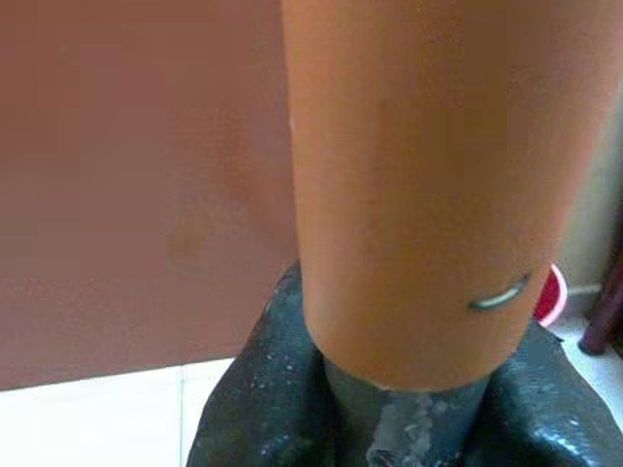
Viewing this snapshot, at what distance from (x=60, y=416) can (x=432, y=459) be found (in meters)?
1.052

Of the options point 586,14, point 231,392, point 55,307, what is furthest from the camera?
point 55,307

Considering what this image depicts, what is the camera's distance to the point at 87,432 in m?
0.940

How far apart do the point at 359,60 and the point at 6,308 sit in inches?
39.36

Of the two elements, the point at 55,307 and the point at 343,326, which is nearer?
the point at 343,326

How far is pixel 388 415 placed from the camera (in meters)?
0.062

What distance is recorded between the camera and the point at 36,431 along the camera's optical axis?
0.947 metres

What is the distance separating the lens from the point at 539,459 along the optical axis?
0.186 feet

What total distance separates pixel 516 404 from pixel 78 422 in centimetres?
104.2

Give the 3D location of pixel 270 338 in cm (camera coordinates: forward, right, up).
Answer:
(6.9, -0.5, -1.3)

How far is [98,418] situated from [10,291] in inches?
10.48

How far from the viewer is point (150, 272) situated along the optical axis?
0.910 m

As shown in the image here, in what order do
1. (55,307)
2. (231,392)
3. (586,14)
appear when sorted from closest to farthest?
1. (586,14)
2. (231,392)
3. (55,307)

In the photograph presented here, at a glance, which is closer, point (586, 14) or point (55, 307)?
point (586, 14)

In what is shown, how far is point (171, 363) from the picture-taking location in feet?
3.421

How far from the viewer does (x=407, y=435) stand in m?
0.064

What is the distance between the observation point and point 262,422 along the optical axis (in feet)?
0.195

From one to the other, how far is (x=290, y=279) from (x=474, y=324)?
1.22 inches

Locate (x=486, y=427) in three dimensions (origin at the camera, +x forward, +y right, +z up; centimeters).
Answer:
(6.5, 2.2, -2.4)

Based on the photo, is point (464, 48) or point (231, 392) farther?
point (231, 392)

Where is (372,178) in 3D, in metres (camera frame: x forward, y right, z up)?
(0.053, 0.006, 0.005)

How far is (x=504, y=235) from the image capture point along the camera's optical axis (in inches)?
2.19

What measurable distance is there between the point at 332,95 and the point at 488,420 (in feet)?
0.141
